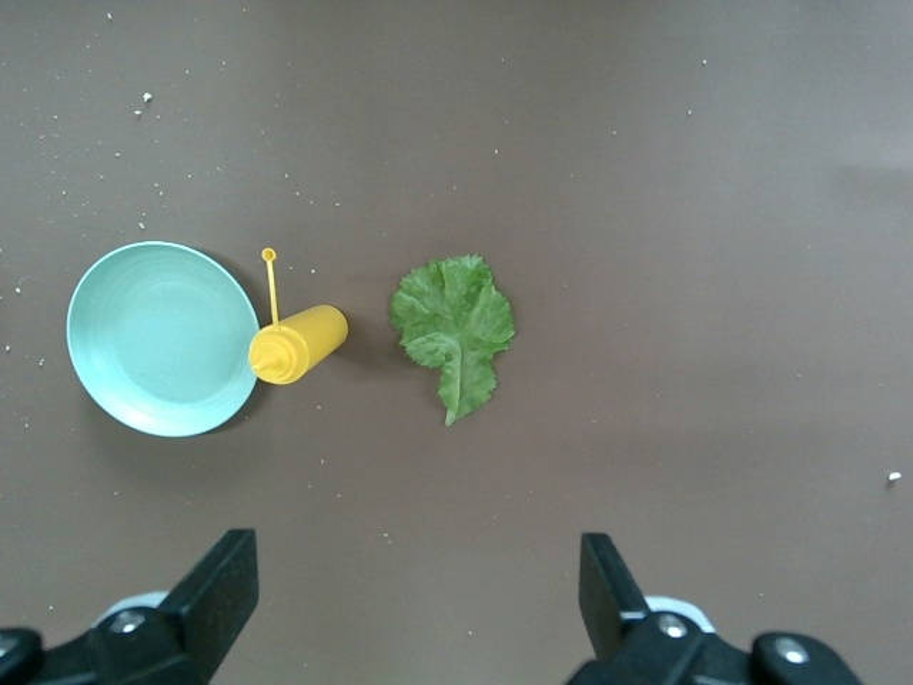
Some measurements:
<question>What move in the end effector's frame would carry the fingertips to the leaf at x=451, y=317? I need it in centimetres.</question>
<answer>right by 0.6, up by 4.2, forward by 39.2</answer>
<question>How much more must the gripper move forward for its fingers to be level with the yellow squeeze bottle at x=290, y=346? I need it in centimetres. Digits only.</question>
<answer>26.0</answer>
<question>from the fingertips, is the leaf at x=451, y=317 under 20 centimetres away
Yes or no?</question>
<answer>No.</answer>
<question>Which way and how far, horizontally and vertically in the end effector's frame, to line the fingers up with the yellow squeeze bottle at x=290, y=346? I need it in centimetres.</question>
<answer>left by 11.5, up by 2.9</answer>
